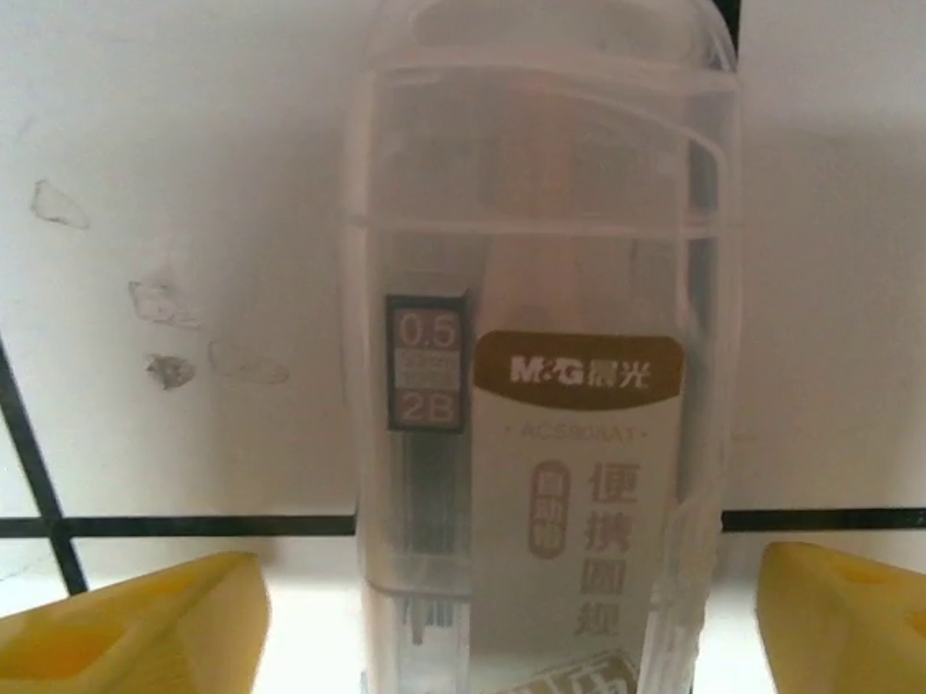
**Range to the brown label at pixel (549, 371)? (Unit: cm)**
Roughly 7.3cm

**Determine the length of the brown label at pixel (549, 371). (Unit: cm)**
Roughly 2.3cm

